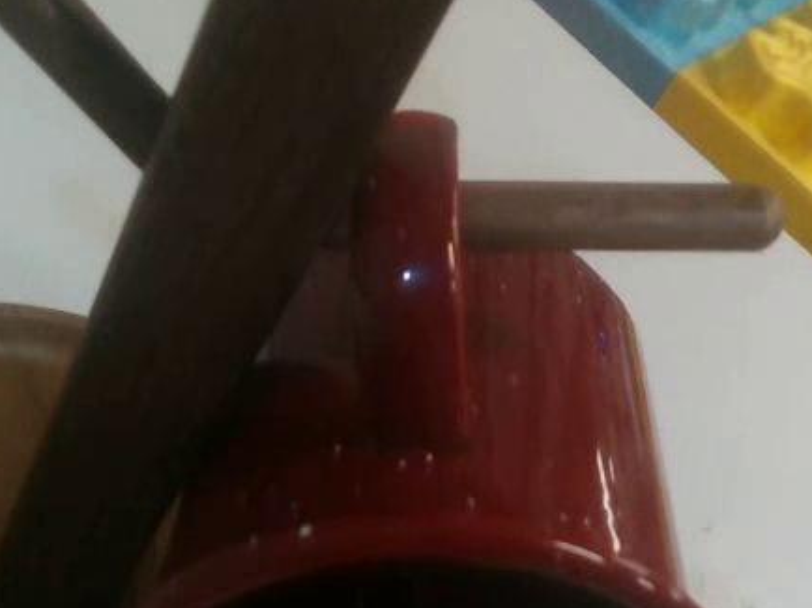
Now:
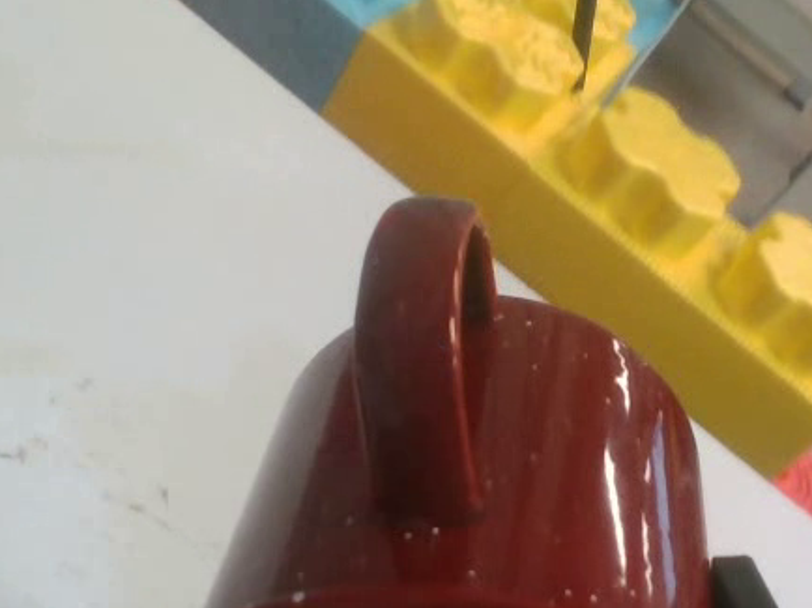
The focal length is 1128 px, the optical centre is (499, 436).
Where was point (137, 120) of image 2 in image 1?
[528, 132]
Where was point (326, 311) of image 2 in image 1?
[711, 336]
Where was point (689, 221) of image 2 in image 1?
out of view
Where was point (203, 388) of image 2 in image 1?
hidden
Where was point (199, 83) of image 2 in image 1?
[578, 101]
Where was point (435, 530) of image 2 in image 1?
moved
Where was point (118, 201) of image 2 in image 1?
hidden
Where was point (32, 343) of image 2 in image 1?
hidden
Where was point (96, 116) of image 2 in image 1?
[493, 126]
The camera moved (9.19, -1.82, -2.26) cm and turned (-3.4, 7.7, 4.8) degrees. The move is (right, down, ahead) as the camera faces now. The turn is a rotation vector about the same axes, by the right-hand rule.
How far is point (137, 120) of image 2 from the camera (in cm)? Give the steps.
Match in image 1: (528, 132)
Lens distortion: small
Corrected for the turn = (528, 132) rotated by (3.4, -7.7, -4.8) degrees = (346, 61)
Parallax in x = 346 - 137 = 209 px
Pixels from centre = 346 - 499 = -153 px
Depth = (focal length × move right - pixels from centre × move ahead) / parallax = (1128 × 9.19 - (-153) × (-2.26)) / 209 = (10366.32 - 345.78) / 209 = 10020.54 / 209 = 47.9 cm
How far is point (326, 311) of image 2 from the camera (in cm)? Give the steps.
Match in image 1: (711, 336)
Lens distortion: small
Corrected for the turn = (711, 336) rotated by (3.4, -7.7, -4.8) degrees = (546, 259)
Parallax in x = 546 - 326 = 220 px
Pixels from centre = 546 - 499 = 47 px
Depth = (focal length × move right - pixels from centre × move ahead) / parallax = (1128 × 9.19 - 47 × (-2.26)) / 220 = (10366.32 - (-106.22)) / 220 = 10472.54 / 220 = 47.6 cm
